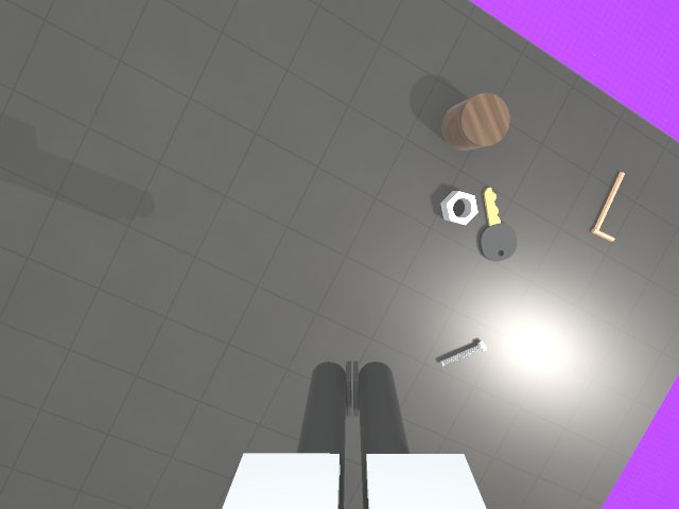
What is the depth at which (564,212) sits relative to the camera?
0.973 ft

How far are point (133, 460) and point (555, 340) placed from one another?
295 millimetres

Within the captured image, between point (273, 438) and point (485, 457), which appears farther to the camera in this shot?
point (485, 457)

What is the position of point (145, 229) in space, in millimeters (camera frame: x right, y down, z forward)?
(-115, -15, 257)

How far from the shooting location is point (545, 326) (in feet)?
1.006

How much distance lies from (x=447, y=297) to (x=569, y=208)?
10.4 cm

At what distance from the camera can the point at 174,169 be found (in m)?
0.255

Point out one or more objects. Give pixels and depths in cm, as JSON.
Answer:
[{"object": "hex key", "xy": [606, 209], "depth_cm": 29.7}, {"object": "cylinder", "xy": [476, 122], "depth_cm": 24.8}, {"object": "bolt", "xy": [465, 353], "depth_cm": 29.5}, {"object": "nut", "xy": [468, 207], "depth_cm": 28.0}]

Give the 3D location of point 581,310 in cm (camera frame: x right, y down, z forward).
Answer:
(17.3, 4.0, 30.9)

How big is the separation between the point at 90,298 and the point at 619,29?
1499 millimetres

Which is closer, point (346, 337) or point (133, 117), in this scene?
point (133, 117)

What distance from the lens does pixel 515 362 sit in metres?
0.307

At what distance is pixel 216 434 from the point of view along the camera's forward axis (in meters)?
0.282

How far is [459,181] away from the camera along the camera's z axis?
28.2 cm

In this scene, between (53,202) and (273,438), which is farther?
(273,438)

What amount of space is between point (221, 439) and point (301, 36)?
0.256 metres

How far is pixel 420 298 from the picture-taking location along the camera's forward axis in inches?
11.40

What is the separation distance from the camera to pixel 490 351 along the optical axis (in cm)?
30.3
